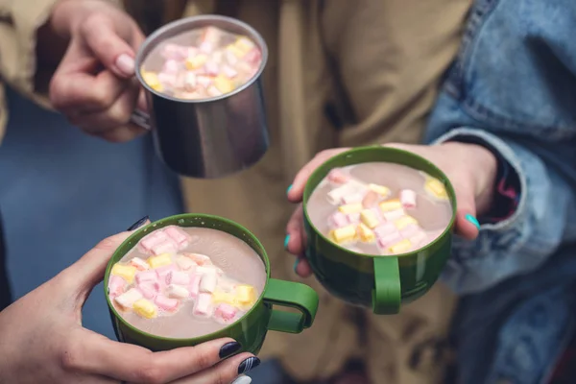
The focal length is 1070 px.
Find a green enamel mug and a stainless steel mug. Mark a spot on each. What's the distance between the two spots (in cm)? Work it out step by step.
Green enamel mug: pixel (244, 324), depth ≈ 61.2 cm
Stainless steel mug: pixel (207, 119), depth ≈ 73.2 cm
Offset across the image ≈ 12.9 cm
Depth offset = 73.2 − 61.2 = 12.0 cm
Distance = √(offset across the image² + depth offset²) = √(12.9² + 12.0²) = 17.6 cm
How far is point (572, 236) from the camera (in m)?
0.862
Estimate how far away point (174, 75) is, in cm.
77.8
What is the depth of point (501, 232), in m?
0.801
